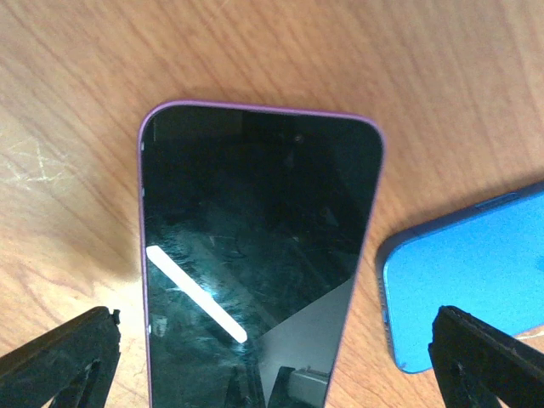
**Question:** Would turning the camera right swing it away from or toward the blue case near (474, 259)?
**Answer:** toward

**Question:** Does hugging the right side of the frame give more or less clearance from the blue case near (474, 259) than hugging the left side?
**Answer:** less

